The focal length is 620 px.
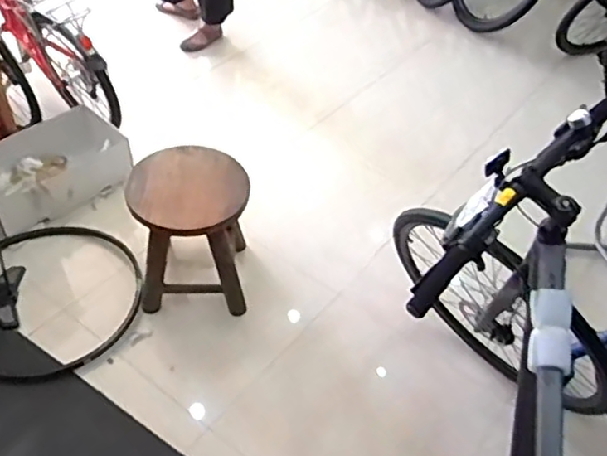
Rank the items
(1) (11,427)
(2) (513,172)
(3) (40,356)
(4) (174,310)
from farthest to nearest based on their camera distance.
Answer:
(4) (174,310), (3) (40,356), (1) (11,427), (2) (513,172)

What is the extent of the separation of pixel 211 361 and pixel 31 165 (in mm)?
1086

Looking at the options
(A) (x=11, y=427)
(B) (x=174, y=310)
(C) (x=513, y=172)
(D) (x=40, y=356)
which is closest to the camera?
(C) (x=513, y=172)

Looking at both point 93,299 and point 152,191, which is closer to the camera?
point 152,191

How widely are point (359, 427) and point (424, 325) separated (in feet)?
1.366

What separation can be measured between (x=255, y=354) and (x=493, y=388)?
0.721 m

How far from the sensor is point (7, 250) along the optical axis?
2.072 m

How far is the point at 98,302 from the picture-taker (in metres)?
1.974

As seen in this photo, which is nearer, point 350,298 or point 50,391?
point 50,391

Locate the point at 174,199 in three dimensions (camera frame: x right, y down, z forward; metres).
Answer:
(-0.365, -0.081, 1.750)

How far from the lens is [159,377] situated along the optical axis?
178.7cm

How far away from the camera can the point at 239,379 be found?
1.785 meters

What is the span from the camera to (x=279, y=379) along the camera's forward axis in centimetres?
178.3

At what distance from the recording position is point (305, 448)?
1.652m

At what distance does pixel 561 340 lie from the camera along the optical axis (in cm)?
102.3

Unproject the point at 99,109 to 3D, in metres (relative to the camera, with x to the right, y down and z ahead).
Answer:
(-0.824, -0.479, 2.504)

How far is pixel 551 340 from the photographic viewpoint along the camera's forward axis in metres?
1.020

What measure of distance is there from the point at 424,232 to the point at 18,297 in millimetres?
1272

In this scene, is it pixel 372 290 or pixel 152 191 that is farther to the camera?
pixel 372 290

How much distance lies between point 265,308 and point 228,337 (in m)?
0.151

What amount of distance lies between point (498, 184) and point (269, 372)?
98.9 cm

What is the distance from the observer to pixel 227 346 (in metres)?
1.859

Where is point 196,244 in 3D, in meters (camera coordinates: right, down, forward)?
(-0.391, 0.063, 2.247)
